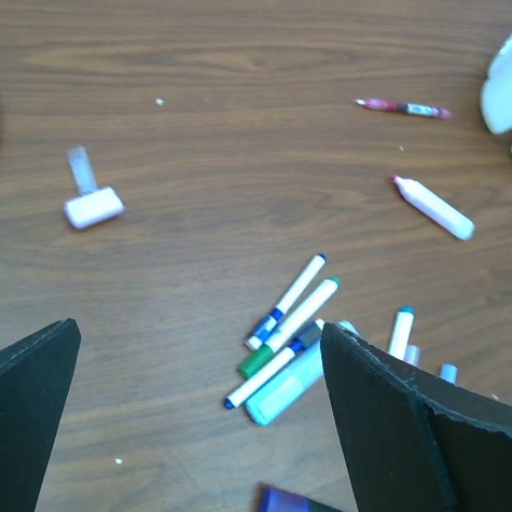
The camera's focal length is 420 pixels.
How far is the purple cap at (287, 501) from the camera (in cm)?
32.4
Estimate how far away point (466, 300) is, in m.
0.42
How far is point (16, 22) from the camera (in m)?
0.38
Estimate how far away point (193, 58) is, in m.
0.42
